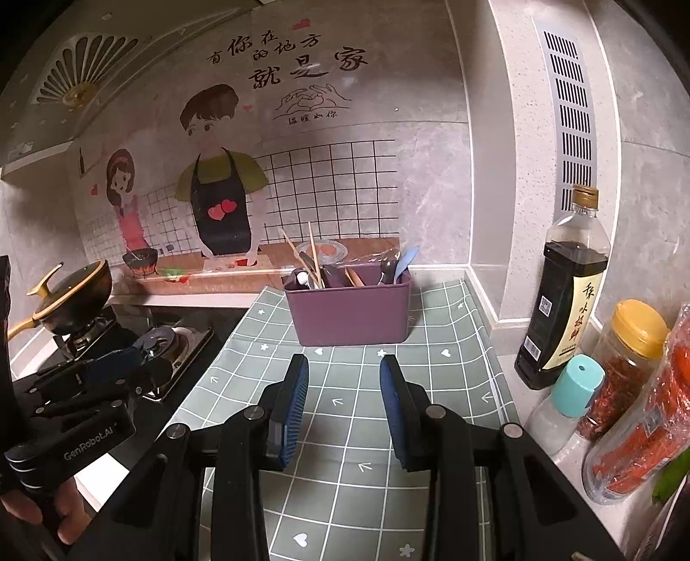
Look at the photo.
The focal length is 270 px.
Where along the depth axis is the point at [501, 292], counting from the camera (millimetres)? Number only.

334

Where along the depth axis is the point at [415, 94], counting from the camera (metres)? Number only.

0.364

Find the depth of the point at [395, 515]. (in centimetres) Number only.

18.4

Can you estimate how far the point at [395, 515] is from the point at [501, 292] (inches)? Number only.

12.4

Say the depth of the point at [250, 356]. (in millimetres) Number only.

418

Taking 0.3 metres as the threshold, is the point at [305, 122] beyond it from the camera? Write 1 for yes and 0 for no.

1

